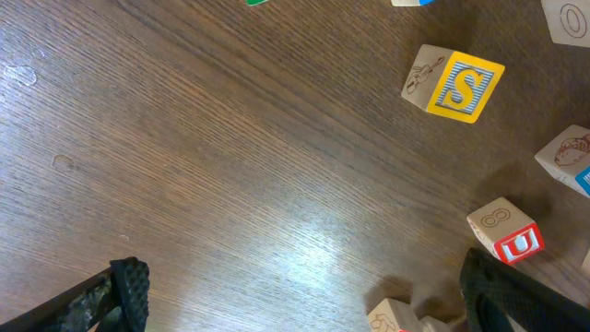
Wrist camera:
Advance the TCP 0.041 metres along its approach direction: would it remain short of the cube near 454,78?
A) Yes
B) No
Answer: A
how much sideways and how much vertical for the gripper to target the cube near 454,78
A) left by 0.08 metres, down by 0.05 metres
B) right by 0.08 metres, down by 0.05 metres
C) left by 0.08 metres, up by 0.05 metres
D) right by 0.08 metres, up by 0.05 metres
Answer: D
